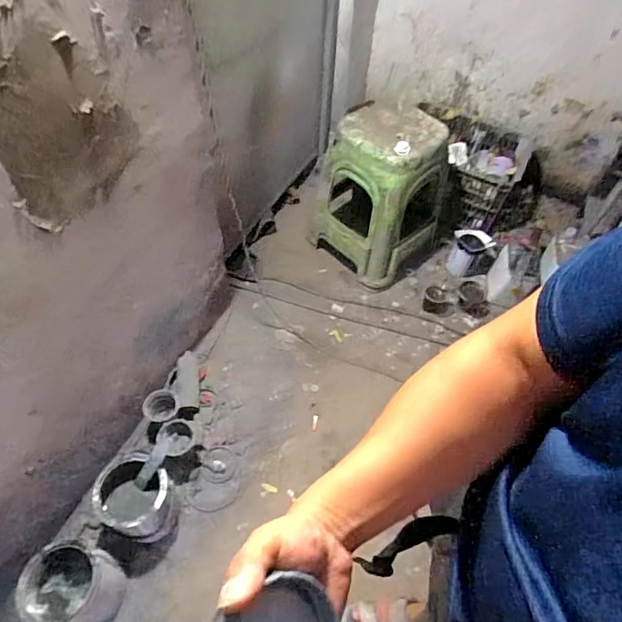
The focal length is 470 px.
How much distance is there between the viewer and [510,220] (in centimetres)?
205.9

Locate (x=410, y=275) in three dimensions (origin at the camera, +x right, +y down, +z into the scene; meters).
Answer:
(0.387, -0.137, 1.839)

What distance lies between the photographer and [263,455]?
54.69 inches

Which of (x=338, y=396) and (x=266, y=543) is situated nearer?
(x=266, y=543)

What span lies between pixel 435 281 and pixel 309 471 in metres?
0.888

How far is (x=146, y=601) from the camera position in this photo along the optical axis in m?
1.152

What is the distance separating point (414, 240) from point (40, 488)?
135.5 cm

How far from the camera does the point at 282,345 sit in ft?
5.277

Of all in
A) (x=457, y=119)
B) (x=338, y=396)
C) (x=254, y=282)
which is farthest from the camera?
(x=457, y=119)

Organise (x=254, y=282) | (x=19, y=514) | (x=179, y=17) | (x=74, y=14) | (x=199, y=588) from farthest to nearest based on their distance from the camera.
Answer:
(x=254, y=282) > (x=199, y=588) > (x=19, y=514) > (x=179, y=17) > (x=74, y=14)

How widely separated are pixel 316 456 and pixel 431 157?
990 mm

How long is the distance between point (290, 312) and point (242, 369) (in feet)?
0.940

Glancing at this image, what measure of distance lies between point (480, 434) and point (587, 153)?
1948mm

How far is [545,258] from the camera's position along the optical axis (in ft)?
5.531

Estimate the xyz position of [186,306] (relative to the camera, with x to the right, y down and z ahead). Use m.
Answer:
(-0.369, -0.014, 1.395)

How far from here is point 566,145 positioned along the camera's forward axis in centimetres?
201.1

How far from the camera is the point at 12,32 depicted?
0.597 m

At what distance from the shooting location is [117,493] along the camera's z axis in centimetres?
116.1

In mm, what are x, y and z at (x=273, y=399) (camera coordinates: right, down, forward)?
(-119, 279, 1493)

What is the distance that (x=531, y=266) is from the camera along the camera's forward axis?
1.666 m

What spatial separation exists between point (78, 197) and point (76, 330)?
0.345 metres

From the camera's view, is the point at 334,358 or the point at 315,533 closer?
the point at 315,533

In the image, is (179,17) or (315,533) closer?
(315,533)
